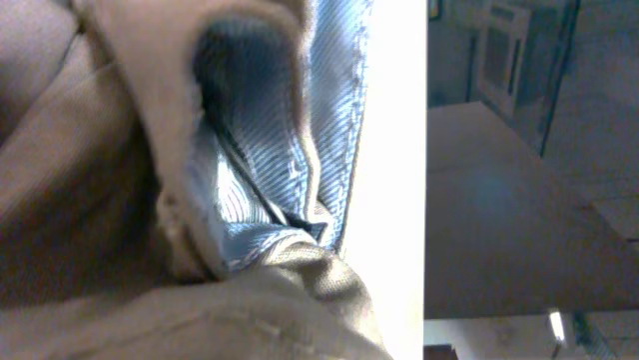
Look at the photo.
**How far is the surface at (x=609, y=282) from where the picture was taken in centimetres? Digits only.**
49.5

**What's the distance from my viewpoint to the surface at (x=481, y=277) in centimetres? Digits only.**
53.8

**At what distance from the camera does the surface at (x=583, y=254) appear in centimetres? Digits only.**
54.3

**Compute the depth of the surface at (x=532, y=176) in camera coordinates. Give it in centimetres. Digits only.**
74.0

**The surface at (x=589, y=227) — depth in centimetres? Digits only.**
59.2

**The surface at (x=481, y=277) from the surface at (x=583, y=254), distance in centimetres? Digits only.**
18.0

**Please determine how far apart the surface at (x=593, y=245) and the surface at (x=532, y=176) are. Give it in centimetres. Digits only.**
22.1

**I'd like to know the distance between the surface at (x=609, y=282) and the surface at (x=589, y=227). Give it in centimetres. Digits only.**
13.0

